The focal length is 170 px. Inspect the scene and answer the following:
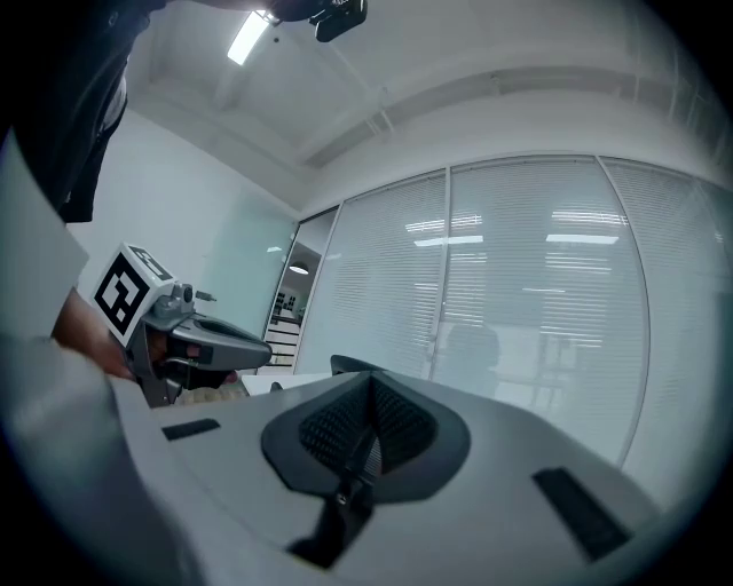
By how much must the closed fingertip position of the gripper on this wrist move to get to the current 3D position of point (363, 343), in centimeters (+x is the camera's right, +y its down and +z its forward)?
(-2.1, 29.6, 96.6)

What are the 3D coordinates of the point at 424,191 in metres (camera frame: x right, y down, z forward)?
(0.405, -0.704, 1.113)

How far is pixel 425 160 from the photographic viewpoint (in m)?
1.175

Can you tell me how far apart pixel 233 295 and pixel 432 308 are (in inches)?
80.06

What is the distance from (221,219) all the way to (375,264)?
1.787 metres

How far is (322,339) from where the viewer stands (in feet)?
4.302

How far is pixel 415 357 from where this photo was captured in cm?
85.3

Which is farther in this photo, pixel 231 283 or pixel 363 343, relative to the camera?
pixel 231 283

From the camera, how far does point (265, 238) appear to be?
6.254ft

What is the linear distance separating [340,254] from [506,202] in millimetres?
1246

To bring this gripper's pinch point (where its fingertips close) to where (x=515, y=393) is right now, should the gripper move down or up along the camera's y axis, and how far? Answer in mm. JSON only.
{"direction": "down", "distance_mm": 380}

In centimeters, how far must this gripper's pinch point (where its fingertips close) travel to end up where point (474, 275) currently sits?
87.0

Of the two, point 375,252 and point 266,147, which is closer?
point 375,252

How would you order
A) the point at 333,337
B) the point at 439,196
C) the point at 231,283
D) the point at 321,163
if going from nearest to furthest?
the point at 439,196
the point at 333,337
the point at 231,283
the point at 321,163

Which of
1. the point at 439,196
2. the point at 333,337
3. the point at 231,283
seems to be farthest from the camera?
the point at 231,283

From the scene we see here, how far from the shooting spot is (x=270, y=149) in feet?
5.678

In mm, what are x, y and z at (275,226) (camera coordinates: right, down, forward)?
(-1186, -814, 1987)

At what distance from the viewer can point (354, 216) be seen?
4.948ft

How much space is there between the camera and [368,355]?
102.8 cm

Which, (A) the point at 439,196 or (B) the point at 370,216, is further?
(B) the point at 370,216

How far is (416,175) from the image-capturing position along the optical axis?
1.152m

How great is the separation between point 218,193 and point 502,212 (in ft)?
8.356

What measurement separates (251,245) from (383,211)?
1577 mm

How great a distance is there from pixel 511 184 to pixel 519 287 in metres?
0.625

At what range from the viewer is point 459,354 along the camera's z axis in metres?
0.724

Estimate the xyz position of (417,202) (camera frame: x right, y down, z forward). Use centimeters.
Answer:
(35.1, -62.2, 112.6)

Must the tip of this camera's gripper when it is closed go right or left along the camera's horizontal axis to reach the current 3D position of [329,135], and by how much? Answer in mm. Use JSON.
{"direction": "left", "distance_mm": 473}
